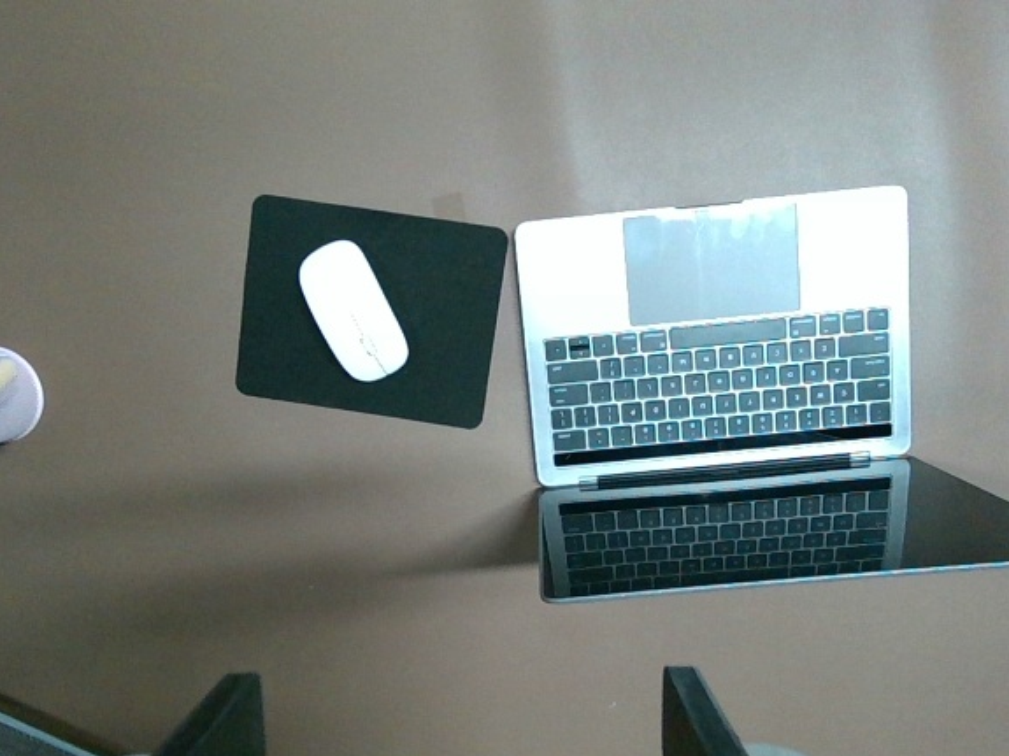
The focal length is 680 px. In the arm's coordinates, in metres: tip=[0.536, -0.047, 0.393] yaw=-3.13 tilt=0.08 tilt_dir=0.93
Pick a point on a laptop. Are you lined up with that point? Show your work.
Laptop: pixel (716, 341)
Where the gripper would land: (519, 431)
Error right in the picture ≈ 0.158 m
Error up in the picture ≈ 0.070 m
Picture right, in the arm's axes = (cos(yaw), sin(yaw)) = (cos(-3.13), sin(-3.13)) = (-1.000, -0.012)
Picture up, in the arm's axes = (-sin(yaw), cos(yaw)) = (0.012, -1.000)
Move = error right × picture right + error up × picture up = 0.158 × (-1.000, -0.012) + 0.070 × (0.012, -1.000) = (-0.157, -0.072) m
Goal = tip + move = (0.536, -0.047) + (-0.157, -0.072) = (0.379, -0.119) m
Length of the move = √((-0.157)² + (-0.072)²) = 0.173 m
Lined up (within 0.02 m)? 0.173 ≥ 0.02, so no
